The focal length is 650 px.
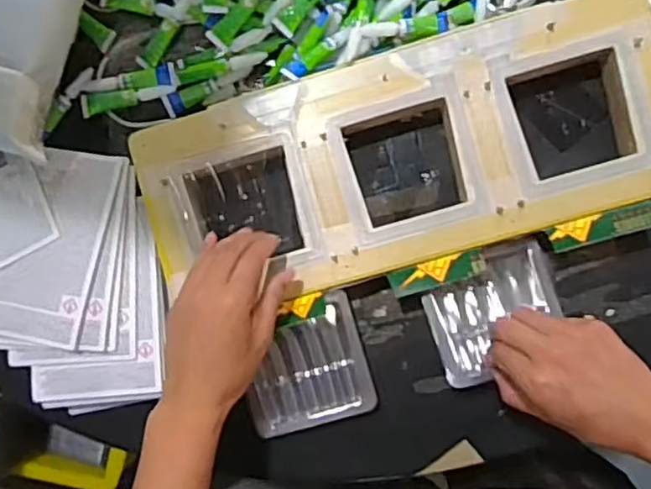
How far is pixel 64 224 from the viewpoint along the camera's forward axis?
1.833 feet

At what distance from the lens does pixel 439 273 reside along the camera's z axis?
521mm

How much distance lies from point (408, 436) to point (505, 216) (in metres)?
0.203

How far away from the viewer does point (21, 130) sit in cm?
51.6

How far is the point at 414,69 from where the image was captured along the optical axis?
0.533 m

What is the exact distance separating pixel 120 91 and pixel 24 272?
0.176m

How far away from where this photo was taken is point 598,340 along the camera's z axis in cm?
44.8

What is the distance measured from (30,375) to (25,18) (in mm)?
290

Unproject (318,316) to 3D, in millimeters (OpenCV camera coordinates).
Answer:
(-6, 60, 543)

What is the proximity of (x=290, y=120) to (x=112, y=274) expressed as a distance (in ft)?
0.649

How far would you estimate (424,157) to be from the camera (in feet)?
1.863

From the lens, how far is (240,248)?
1.583 feet

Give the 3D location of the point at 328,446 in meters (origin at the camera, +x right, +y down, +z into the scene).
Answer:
(0.002, 0.172, 0.550)

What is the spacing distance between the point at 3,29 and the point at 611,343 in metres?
0.503

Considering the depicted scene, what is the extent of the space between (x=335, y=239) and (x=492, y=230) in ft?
0.409

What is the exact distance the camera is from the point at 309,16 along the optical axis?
1.828 ft

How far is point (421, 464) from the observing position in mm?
561

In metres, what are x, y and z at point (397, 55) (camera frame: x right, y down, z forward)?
(0.057, -0.150, 0.534)
